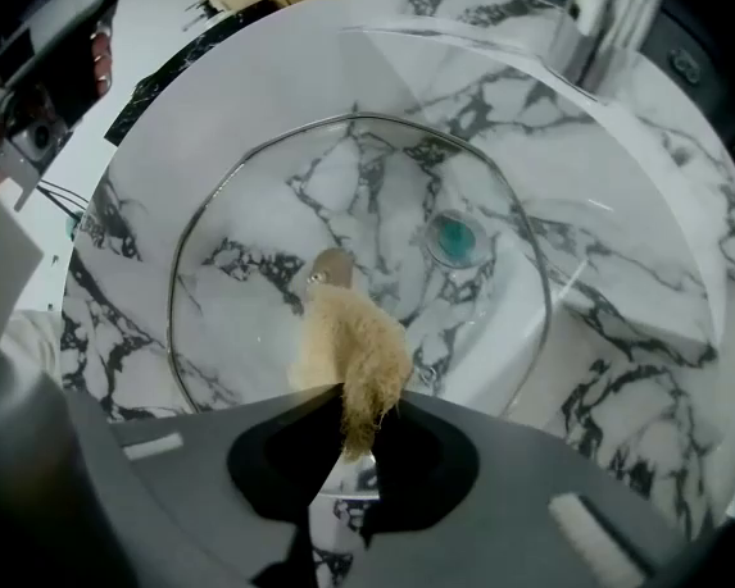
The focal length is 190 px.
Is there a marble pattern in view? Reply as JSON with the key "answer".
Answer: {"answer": "yes"}
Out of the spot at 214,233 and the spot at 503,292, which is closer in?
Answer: The spot at 503,292.
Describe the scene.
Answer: A dark gripper holds a fuzzy, tan object over a round white surface with dark marble veining. A thin ring outline surrounds the middle of the surface, and a small round teal item in a clear surround lies to the right of the tan object. Parts of other equipment and someone's fingertips show near the upper left edge.
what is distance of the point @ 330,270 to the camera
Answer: 18.3 cm.
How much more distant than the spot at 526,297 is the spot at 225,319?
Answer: 4.3 cm.
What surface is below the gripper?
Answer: It is a round, glossy white surface with dark grey marble veins.
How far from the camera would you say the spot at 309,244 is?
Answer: 19.4 cm.
